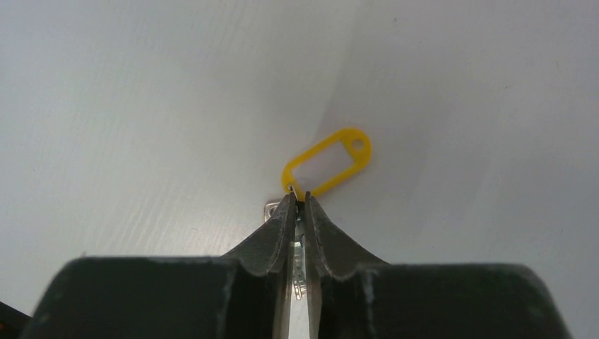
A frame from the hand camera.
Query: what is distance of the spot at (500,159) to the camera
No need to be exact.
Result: 6 in
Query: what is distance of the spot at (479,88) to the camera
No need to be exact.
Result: 6 in
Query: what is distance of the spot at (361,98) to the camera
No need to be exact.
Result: 6 in
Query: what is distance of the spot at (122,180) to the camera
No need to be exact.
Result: 7 in
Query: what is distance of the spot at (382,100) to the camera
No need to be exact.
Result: 6 in
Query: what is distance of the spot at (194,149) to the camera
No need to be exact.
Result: 7 in
